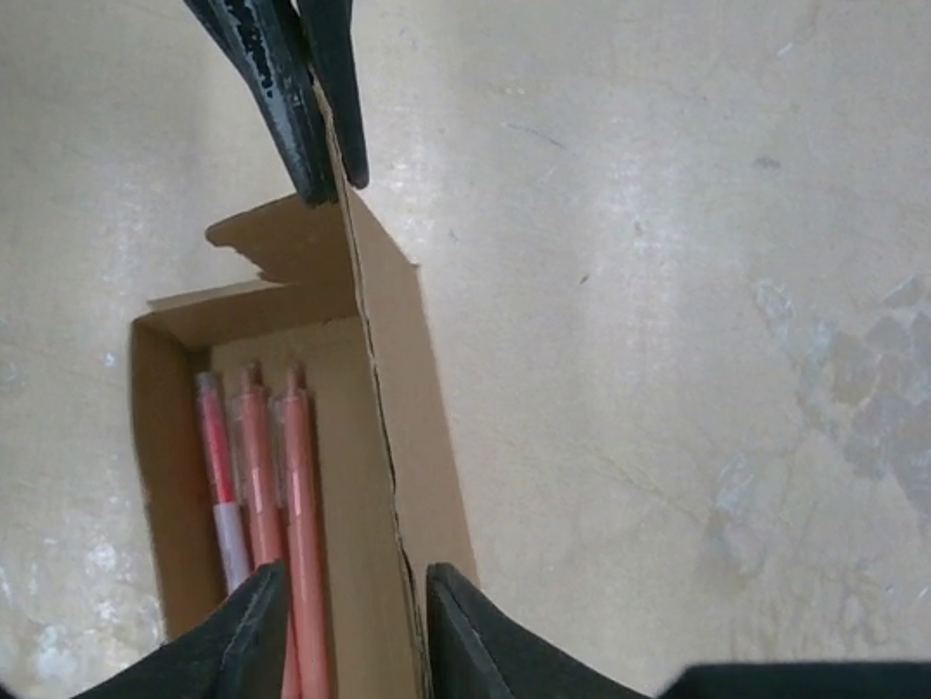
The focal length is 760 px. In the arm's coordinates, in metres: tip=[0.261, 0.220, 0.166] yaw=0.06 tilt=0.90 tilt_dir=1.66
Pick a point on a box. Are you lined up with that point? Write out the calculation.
Box: at (330, 313)
Going straight down, the gripper lands at: (366, 572)
Offset right in the image ≈ -0.014 m
Offset up in the image ≈ 0.103 m
Image right, in the arm's axes = (cos(yaw), sin(yaw)) = (cos(0.06), sin(0.06)) = (0.998, 0.060)
Image up, in the arm's axes = (-sin(yaw), cos(yaw)) = (-0.060, 0.998)
Move = offset right · image right + offset up · image up = -0.014 · (0.998, 0.060) + 0.103 · (-0.060, 0.998) = (-0.020, 0.102) m
Goal = tip + move = (0.261, 0.220) + (-0.020, 0.102) = (0.241, 0.322) m
Distance to move = √((-0.020)² + 0.102²) = 0.104 m
Lined up (within 0.02 m)? 0.104 ≥ 0.02, so no
